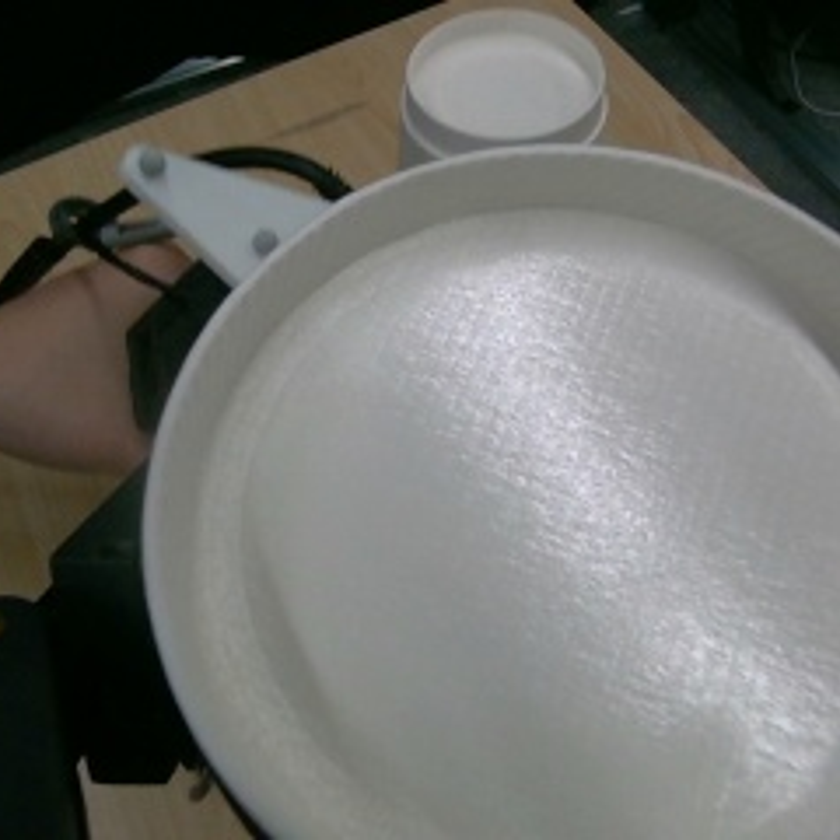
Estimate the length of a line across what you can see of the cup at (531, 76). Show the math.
Real size ≈ 6.1 cm
Opposite edges: (405, 94), (603, 67)
Size in the image = √((603 − 405)² + (94 − 67)²) = 200 px
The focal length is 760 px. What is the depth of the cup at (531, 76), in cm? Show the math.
Distance from the camera = focal length × real size ÷ size in the image = 760 × 6.1 ÷ 200 = 23.2 cm
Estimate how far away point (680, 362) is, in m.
0.082
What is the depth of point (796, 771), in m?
0.066
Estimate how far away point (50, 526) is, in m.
0.427
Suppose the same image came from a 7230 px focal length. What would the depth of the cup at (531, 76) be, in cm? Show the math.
Distance from the camera = focal length × real size ÷ size in the image = 7230 × 6.1 ÷ 200 = 220.5 cm
